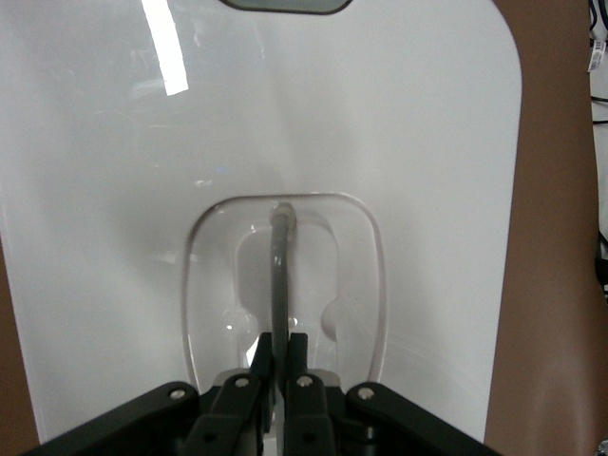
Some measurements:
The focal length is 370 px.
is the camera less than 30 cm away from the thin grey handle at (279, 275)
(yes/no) yes
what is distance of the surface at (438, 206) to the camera 19.3 cm
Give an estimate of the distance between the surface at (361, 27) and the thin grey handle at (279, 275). 11.7 cm
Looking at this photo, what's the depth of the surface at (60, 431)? 18.9 cm
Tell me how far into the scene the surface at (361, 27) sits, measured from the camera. 16.5 cm
